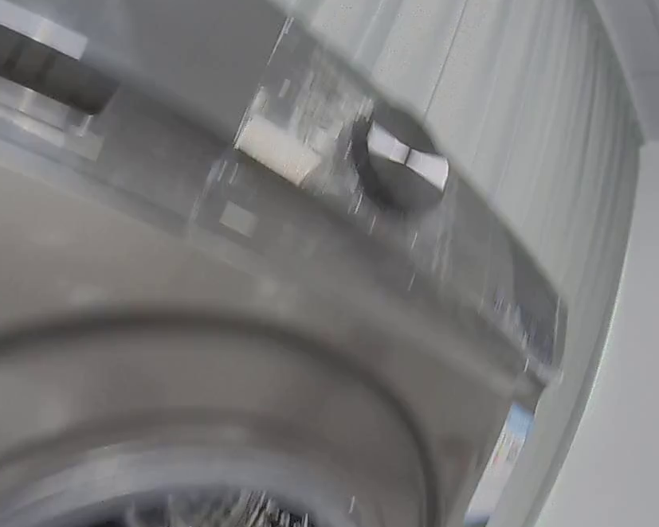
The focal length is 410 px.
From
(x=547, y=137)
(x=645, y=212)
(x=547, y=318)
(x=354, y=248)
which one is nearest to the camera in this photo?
(x=354, y=248)

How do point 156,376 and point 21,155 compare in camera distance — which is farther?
point 156,376

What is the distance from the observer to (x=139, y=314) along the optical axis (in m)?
0.151

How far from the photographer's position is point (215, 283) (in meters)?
0.166

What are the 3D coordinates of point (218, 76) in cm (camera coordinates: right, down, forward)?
(-4.2, -7.5, 15.8)

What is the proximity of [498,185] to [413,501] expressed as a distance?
1.185 meters

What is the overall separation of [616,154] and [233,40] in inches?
107.32

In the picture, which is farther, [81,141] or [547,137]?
[547,137]

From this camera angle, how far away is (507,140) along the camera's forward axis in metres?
1.306

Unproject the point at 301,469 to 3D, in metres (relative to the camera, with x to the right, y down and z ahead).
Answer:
(-0.014, 0.111, 0.206)

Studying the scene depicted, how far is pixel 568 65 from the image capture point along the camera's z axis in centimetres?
169.2

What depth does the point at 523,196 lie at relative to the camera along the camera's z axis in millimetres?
1395

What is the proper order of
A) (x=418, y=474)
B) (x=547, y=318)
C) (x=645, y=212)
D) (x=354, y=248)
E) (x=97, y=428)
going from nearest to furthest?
1. (x=97, y=428)
2. (x=354, y=248)
3. (x=418, y=474)
4. (x=547, y=318)
5. (x=645, y=212)

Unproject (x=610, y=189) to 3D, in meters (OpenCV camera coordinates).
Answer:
(1.545, -0.475, 2.109)

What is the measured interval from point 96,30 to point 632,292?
9.490 ft

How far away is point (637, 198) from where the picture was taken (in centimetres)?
249.5

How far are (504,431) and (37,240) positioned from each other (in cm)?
36.1

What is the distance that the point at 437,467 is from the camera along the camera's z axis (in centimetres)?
27.7

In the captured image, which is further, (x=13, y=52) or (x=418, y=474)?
(x=418, y=474)

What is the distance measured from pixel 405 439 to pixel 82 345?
8.07 inches

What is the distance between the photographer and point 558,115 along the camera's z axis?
159.6 centimetres

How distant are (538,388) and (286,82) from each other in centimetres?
33.9

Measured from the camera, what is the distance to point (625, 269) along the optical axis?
2353mm
